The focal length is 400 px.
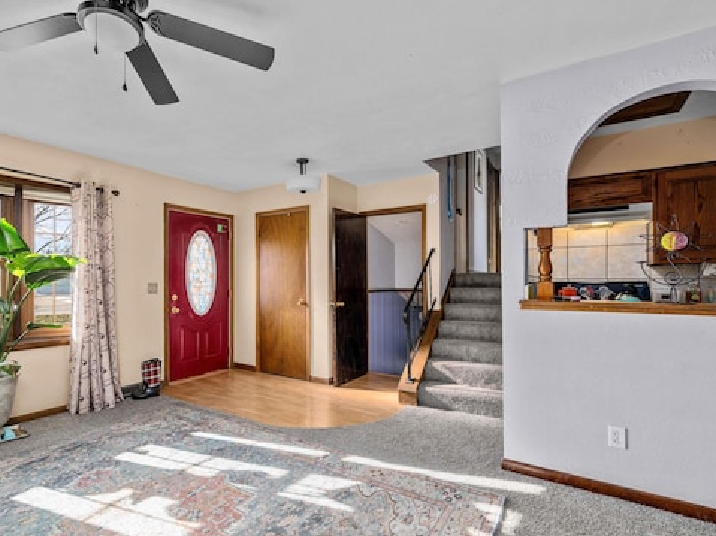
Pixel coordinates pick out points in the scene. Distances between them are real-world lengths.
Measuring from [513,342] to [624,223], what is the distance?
114 inches

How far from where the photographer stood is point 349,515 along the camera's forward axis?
205cm

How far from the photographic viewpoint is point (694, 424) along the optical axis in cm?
223

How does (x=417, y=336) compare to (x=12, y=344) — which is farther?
(x=417, y=336)

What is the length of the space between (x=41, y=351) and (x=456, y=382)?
397cm

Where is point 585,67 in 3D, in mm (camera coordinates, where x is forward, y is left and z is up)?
(2502, -1311, 1171)

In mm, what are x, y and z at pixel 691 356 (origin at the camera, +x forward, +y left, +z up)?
(2251, -1711, -461)

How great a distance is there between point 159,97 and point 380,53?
125cm

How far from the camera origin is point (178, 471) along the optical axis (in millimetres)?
2430

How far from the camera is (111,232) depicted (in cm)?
377

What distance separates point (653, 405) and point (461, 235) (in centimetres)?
362

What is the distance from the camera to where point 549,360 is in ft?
8.38

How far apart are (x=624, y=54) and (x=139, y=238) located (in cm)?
444

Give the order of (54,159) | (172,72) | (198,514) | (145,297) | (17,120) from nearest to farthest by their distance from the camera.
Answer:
(198,514), (172,72), (17,120), (54,159), (145,297)

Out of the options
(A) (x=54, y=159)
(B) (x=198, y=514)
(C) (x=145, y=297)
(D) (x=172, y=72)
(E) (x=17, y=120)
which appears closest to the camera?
(B) (x=198, y=514)

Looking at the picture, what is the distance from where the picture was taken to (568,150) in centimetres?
253

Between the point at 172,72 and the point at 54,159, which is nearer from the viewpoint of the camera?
the point at 172,72

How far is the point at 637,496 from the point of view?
7.59 ft

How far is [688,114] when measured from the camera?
3320 millimetres

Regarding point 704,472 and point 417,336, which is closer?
point 704,472

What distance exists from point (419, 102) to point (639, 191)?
6.68 feet

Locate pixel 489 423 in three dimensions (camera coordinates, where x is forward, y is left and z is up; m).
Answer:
(3.52, -1.10, -1.33)

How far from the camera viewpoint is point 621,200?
3.62 m
